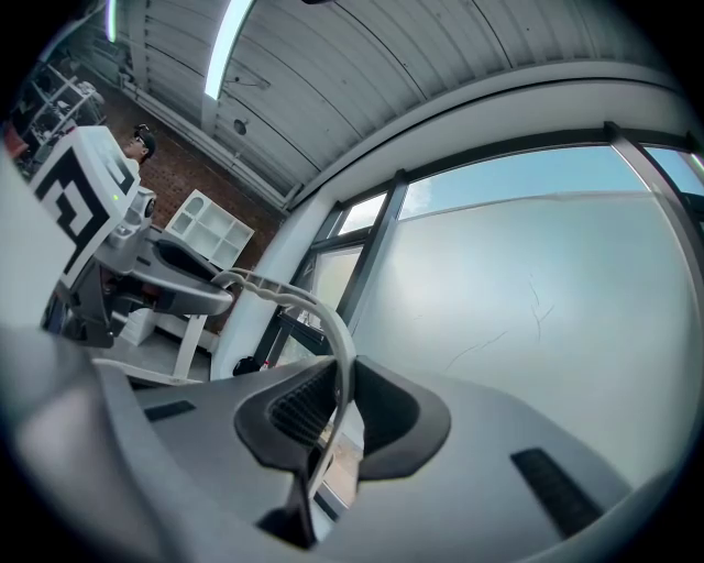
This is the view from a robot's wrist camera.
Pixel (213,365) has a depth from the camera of 1.40 m.
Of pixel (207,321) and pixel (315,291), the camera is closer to pixel (315,291).
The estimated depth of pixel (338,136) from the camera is 1.43 m.
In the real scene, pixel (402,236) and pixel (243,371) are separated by 1.62 m, point to point.
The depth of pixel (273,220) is 2.45 m.
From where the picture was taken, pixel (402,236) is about 0.98 m away.
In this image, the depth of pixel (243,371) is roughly 1.17 m.
